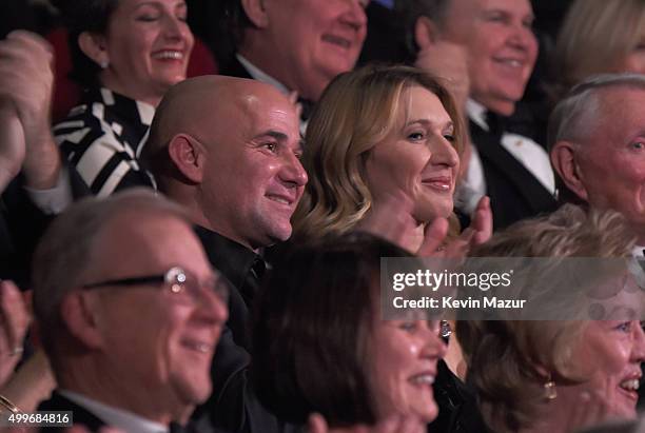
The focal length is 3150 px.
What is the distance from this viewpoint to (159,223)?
518cm

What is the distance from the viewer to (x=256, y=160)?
7473 millimetres

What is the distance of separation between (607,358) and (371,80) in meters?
1.63

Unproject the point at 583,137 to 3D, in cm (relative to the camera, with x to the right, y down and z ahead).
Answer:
(72, -22, 874)

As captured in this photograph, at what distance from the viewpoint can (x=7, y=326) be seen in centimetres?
563

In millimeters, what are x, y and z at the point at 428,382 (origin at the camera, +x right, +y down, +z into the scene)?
(192, 301, 5695)

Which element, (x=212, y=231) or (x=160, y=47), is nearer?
(x=212, y=231)

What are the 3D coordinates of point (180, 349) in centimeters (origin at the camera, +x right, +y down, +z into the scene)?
(-23, 22, 513)

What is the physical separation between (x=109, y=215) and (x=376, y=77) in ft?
9.96

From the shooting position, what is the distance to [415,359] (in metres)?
5.62

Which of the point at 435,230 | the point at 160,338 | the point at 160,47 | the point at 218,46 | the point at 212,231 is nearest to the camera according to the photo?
the point at 160,338

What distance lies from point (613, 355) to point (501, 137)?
4.25 metres

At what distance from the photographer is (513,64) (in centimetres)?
1094

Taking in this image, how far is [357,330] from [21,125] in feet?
6.85

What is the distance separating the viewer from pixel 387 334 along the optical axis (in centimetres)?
557

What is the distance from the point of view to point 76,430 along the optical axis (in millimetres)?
4617

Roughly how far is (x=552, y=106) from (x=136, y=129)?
2.58 meters

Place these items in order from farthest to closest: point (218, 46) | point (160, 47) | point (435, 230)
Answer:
point (218, 46), point (160, 47), point (435, 230)

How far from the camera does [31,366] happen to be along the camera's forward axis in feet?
20.4

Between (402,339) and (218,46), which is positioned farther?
(218,46)

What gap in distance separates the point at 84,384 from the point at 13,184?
2570 mm

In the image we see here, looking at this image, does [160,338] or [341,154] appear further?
[341,154]

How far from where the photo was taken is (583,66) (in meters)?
10.7
